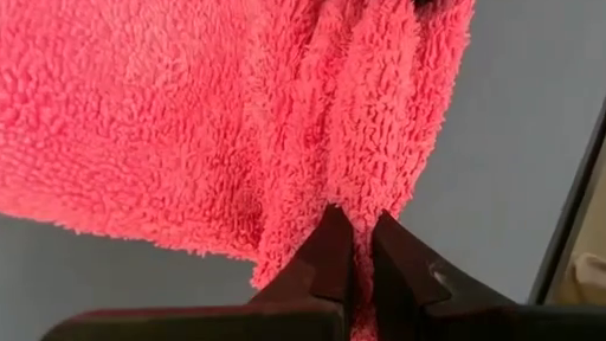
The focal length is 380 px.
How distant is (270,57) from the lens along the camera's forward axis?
11.1 cm

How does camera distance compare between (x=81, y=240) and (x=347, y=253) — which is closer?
(x=347, y=253)

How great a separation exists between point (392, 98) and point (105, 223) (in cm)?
8.9

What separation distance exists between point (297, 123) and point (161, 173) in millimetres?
45

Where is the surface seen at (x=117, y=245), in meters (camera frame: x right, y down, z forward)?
(-0.059, 0.024, 0.126)

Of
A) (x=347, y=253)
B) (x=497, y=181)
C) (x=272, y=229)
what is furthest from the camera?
(x=497, y=181)

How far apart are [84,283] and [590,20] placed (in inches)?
9.12

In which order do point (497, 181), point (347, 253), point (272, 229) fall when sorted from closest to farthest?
point (347, 253) < point (272, 229) < point (497, 181)

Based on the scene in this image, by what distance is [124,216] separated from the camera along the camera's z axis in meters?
0.116

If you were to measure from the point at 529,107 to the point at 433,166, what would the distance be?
0.055m

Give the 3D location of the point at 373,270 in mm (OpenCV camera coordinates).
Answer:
(16, 23, 87)

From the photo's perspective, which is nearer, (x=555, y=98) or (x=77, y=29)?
(x=77, y=29)

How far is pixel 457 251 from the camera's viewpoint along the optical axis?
165mm

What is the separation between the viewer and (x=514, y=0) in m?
0.155

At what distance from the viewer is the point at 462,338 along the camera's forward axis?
0.146ft

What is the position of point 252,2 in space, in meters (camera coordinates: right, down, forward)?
(-0.015, -0.049, 0.112)

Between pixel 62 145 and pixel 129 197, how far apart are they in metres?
0.023

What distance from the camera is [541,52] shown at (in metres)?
0.163

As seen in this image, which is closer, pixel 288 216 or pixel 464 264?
pixel 288 216

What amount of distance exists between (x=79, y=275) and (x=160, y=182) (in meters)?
0.042

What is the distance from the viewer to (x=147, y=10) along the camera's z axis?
0.366 ft

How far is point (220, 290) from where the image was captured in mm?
138

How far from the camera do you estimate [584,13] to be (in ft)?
0.544
